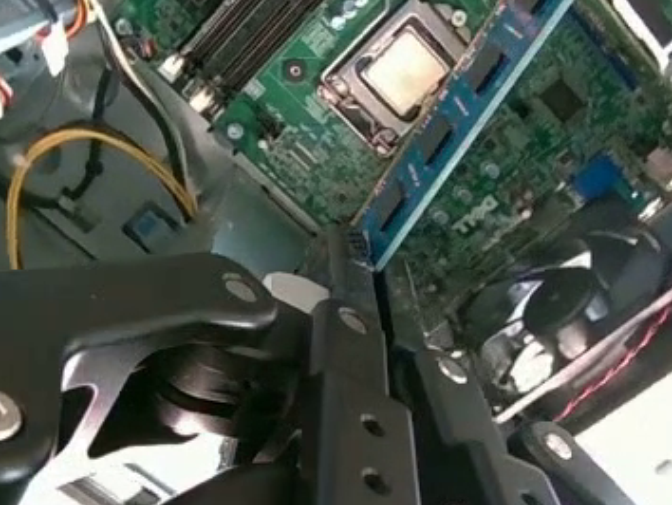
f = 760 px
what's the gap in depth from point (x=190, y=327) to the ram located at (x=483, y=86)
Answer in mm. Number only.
61

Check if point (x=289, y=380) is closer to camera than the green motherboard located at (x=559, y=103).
Yes.

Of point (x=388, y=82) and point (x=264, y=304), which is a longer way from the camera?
point (x=388, y=82)

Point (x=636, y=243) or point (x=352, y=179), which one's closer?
point (x=636, y=243)

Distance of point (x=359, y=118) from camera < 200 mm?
No.

